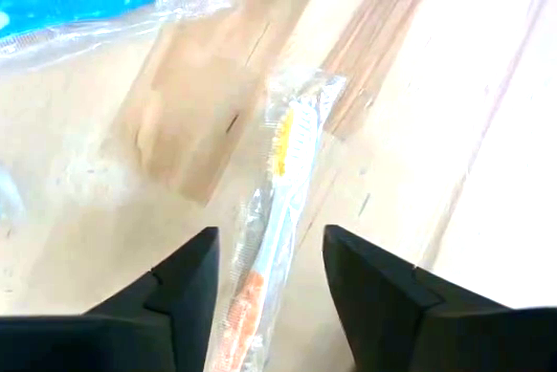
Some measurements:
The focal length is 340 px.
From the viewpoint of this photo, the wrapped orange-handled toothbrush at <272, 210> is twelve centimetres away.
